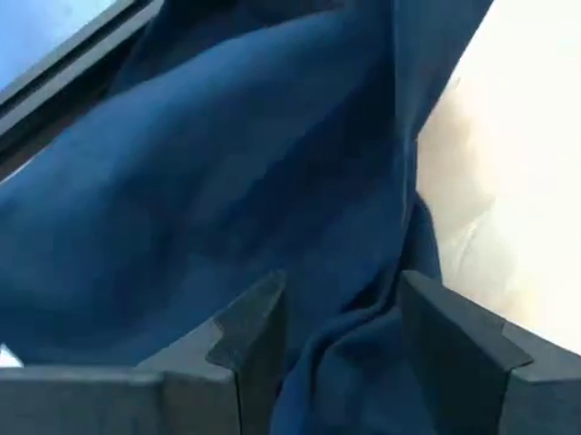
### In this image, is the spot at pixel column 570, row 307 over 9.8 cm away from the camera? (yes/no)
Yes.

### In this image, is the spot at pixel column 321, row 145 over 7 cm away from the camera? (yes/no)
Yes.

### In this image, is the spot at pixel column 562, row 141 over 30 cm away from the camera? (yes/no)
No.

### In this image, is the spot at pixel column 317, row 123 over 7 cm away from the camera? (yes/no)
Yes.

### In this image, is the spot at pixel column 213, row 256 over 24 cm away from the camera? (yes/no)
No.

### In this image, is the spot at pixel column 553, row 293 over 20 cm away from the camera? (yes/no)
No.

